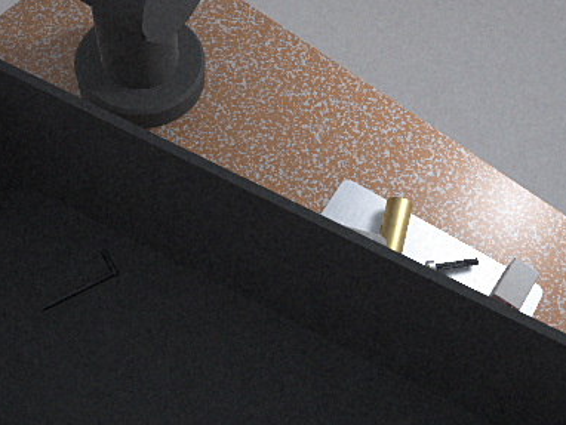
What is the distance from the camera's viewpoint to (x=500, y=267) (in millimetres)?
820

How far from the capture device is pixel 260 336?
2.513ft

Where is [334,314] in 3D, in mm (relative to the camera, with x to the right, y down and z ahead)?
(45, 90, 711)

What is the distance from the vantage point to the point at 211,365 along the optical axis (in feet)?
2.462

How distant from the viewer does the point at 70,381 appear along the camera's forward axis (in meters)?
0.733

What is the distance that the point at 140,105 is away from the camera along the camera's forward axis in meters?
0.831

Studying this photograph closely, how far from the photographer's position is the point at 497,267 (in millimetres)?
820

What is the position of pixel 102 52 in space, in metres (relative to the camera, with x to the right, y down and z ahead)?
(-0.183, -0.162, 0.809)

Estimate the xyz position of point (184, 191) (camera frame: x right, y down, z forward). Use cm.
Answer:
(-7.9, -1.7, 64.4)

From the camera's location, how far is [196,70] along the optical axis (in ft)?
2.809

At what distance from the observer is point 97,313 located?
2.503ft

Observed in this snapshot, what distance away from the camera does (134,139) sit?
23.96 inches
